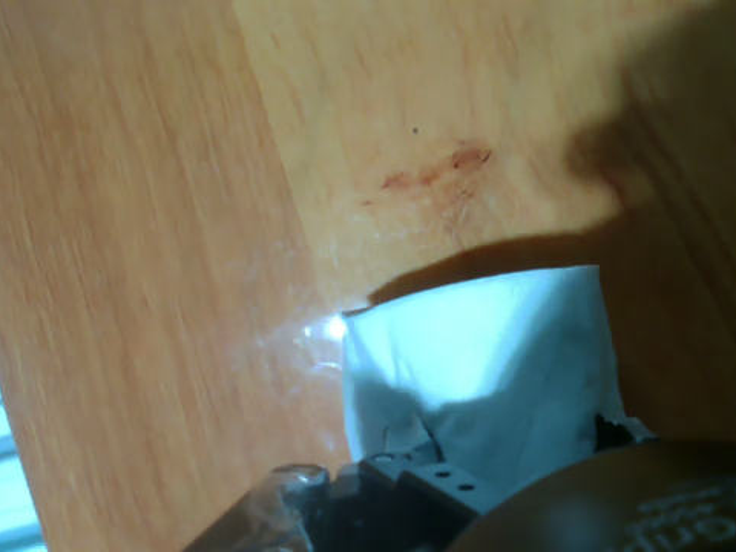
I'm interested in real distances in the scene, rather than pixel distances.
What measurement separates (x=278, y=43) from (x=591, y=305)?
19.3cm

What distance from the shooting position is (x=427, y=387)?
20.9 cm

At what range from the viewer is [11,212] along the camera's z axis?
1.114 ft

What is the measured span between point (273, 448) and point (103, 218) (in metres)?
0.14

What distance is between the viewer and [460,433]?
0.667ft

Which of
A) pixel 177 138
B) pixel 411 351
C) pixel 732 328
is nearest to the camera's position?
pixel 411 351

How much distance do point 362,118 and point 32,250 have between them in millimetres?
170

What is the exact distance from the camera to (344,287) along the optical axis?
12.52 inches

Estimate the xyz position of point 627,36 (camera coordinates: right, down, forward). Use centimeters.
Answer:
(11.3, -10.4, 30.0)

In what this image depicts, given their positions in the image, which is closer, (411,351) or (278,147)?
(411,351)

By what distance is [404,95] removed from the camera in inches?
12.32

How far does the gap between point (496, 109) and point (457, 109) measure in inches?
0.67

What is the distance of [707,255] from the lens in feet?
0.97

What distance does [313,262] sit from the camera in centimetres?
32.0

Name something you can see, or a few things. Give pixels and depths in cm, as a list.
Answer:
- white roll (477, 368): 20.6 cm

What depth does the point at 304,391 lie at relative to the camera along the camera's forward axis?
0.32 m

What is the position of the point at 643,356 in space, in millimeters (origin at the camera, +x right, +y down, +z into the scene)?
(120, 35, 300)
